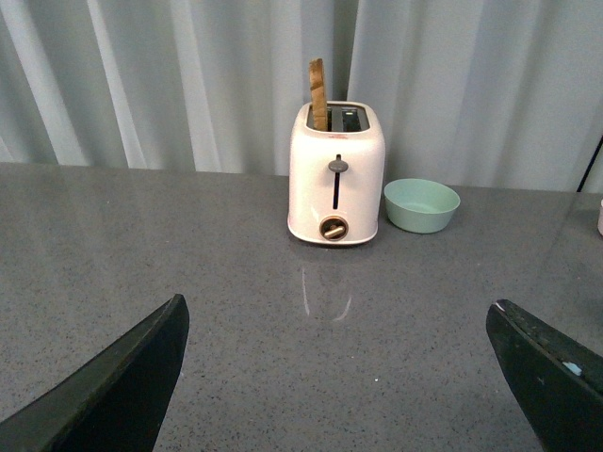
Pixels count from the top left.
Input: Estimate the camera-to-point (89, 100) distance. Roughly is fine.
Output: about 0.74 meters
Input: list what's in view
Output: A toaster with a brown slice sticking out, a bowl, a speckled grey counter, pale hanging fabric or panels behind, dark gripper fingers and a bit of something pale at the right edge.
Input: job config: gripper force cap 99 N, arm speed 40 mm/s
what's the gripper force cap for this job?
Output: 99 N
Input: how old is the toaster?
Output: Can't tell its age from the photo.
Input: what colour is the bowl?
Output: pale green
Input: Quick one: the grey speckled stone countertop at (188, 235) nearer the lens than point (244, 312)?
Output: no
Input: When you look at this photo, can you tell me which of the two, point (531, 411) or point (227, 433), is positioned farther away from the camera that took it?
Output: point (227, 433)
